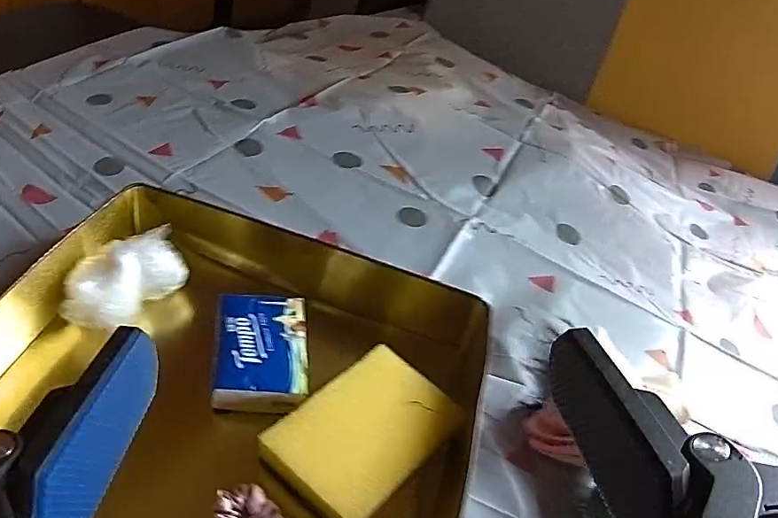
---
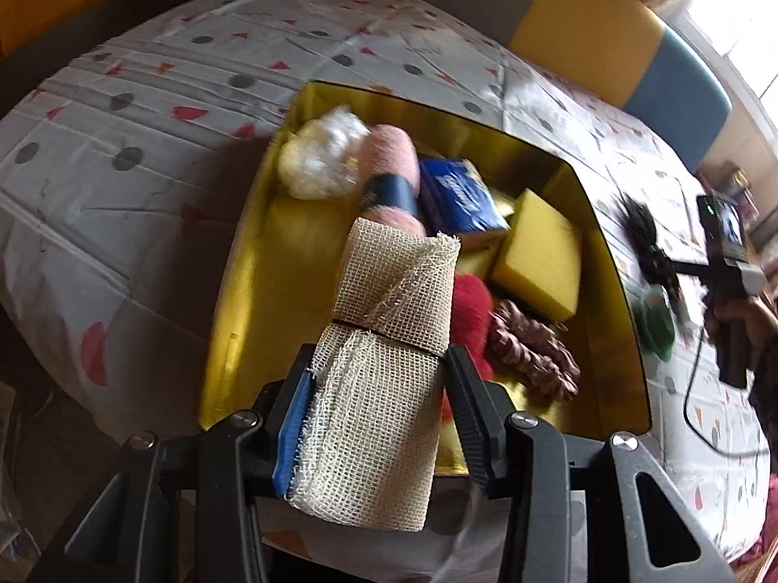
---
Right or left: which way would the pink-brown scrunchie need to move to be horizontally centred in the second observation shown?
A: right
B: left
B: left
